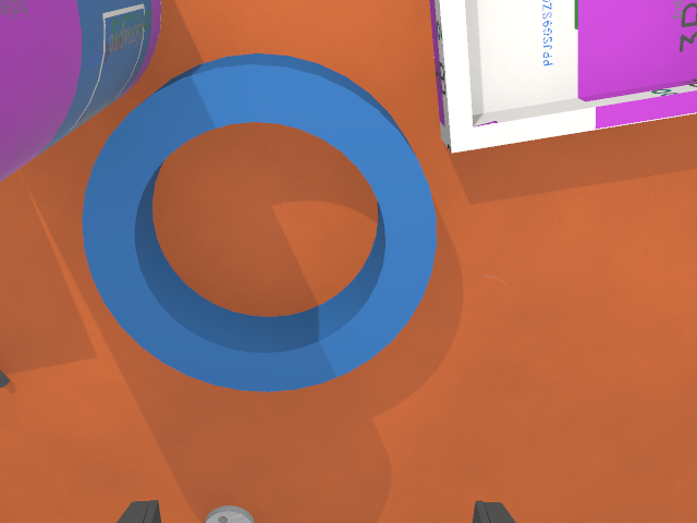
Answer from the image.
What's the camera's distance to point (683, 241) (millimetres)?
Roughly 229mm
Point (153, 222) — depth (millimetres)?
Roughly 215mm
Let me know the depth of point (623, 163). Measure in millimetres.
Roughly 216mm
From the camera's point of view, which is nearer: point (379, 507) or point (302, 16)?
Point (302, 16)
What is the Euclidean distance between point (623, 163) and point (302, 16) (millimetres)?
Roughly 114mm
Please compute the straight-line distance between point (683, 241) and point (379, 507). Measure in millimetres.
Roughly 158mm
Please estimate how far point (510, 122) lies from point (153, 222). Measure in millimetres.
Roughly 119mm
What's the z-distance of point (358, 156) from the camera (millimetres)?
Roughly 185mm
